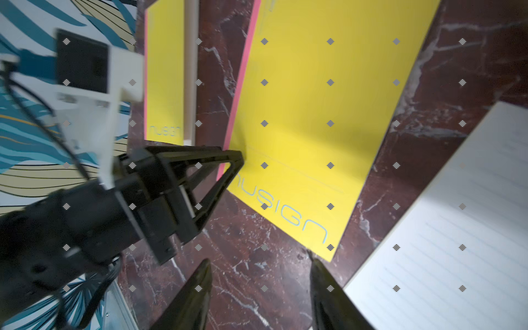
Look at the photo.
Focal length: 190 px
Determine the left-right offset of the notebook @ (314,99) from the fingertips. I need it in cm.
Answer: right: 4
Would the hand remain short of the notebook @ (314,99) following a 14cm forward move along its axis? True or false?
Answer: false
